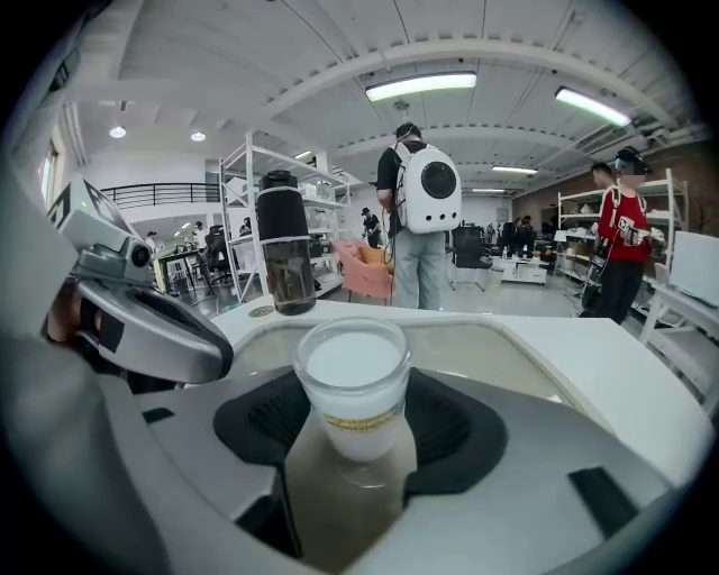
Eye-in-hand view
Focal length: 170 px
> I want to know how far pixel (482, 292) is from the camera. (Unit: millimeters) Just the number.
2317
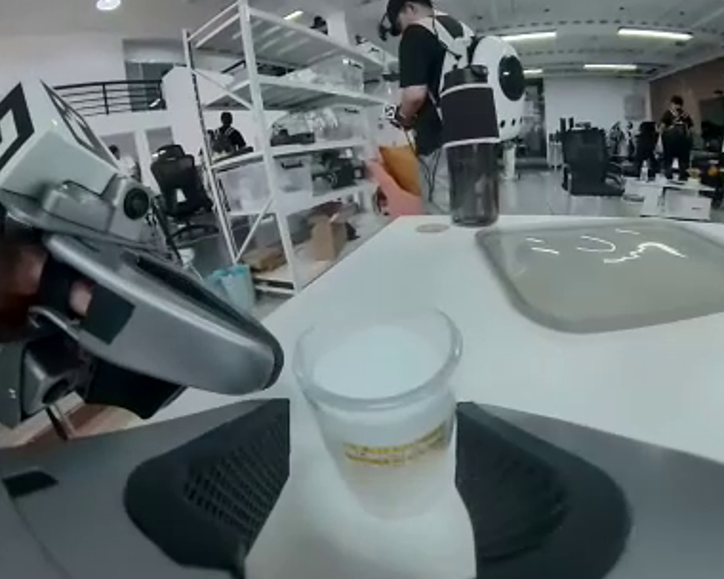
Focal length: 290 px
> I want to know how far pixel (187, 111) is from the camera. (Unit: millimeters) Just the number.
5611
